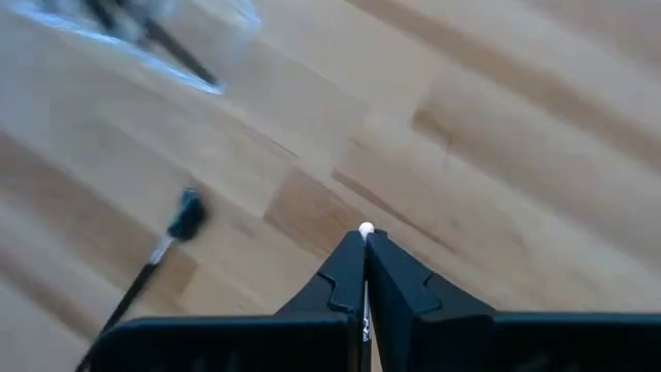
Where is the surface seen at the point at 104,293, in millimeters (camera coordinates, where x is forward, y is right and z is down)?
(212, -148, 68)

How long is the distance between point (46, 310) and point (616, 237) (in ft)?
1.127

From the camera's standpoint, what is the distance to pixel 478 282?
0.601 ft

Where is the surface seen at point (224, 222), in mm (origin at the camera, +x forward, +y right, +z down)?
(201, -67, 21)

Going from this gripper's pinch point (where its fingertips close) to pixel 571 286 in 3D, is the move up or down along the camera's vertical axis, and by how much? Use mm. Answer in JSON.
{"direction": "down", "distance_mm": 35}

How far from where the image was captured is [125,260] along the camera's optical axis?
21.0 centimetres

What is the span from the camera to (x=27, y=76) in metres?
0.216

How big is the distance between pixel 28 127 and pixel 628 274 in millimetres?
366

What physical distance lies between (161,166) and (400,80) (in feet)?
0.499

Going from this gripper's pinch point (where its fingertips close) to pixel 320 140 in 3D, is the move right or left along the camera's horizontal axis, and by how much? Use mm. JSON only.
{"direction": "left", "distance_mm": 19}

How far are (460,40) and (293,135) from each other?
0.106 meters

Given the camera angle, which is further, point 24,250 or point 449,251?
point 24,250

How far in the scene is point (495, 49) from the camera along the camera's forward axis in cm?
18.0

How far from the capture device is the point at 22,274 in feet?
0.720

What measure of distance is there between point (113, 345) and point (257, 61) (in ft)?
0.613

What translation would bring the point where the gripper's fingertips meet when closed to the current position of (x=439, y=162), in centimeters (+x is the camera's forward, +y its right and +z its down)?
(7.6, 4.7, -3.2)

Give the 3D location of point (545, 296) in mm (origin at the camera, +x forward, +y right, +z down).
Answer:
(179, 113, 59)

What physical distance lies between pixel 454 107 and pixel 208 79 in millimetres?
144

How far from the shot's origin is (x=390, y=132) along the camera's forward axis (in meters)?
0.188

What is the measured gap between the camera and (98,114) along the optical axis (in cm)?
21.0

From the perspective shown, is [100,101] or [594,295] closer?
[594,295]

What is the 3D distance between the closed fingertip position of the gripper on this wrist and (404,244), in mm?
85

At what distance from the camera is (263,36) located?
0.196 metres

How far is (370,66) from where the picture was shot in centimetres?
18.9

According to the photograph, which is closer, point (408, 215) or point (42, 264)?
point (408, 215)
